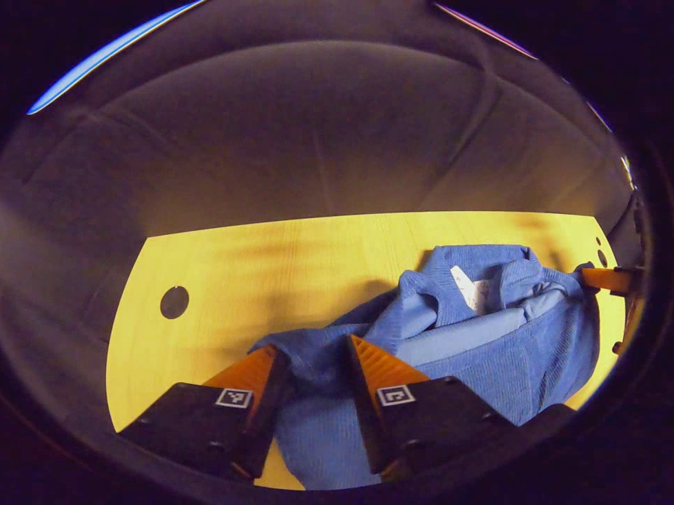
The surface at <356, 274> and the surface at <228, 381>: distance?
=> About 0.211 meters.
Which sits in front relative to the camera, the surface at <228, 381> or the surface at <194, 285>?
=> The surface at <228, 381>.
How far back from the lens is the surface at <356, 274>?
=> About 0.271 meters.
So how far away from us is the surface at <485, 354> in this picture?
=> About 0.156 meters.
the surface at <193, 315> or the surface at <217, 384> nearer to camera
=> The surface at <217, 384>.
